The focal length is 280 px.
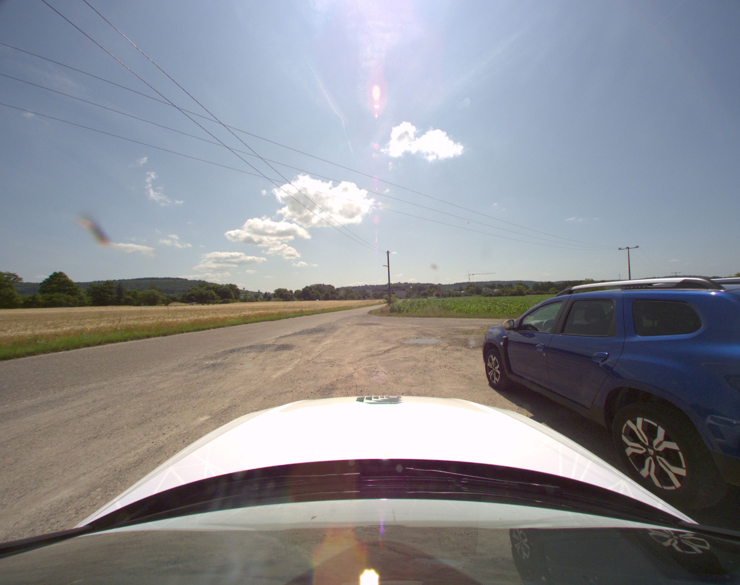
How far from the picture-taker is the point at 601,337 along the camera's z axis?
2632 mm

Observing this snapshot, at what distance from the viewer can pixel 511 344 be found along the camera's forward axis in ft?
13.8

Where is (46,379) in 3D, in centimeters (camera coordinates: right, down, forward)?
(-637, 169, 535)

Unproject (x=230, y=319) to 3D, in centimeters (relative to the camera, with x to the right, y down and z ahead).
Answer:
(-929, 180, 1781)

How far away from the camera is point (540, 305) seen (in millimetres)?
3771

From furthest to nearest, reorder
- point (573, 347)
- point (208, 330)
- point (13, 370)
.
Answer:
point (208, 330)
point (13, 370)
point (573, 347)

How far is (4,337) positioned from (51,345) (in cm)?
178

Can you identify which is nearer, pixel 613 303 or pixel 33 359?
pixel 613 303

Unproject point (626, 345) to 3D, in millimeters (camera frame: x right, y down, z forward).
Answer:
(2150, 458, 2365)

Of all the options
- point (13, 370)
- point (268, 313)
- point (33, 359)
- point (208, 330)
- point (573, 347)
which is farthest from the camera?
point (268, 313)

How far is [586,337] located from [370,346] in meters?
6.63

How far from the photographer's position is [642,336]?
7.56 feet

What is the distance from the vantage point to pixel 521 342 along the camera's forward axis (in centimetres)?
396

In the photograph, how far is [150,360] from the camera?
22.8 ft

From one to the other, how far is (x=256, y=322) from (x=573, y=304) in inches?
698

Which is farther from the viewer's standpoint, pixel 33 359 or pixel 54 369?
pixel 33 359

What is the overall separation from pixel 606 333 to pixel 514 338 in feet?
4.93

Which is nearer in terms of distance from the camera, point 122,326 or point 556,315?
point 556,315

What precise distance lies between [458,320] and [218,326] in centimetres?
1346

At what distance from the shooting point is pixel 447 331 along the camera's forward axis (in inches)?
471

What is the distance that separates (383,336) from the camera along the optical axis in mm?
10919

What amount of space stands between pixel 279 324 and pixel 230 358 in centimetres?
901

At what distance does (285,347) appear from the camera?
8.79 meters
